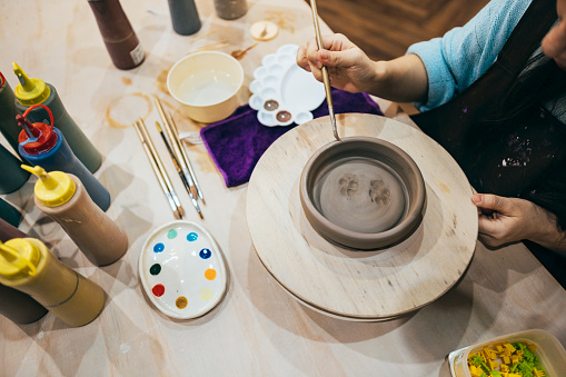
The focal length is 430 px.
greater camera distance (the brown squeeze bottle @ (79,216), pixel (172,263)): pixel (172,263)
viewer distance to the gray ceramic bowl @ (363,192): 530 mm
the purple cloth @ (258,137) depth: 696 mm
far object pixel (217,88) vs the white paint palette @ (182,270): pixel (217,88)
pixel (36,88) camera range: 547 mm
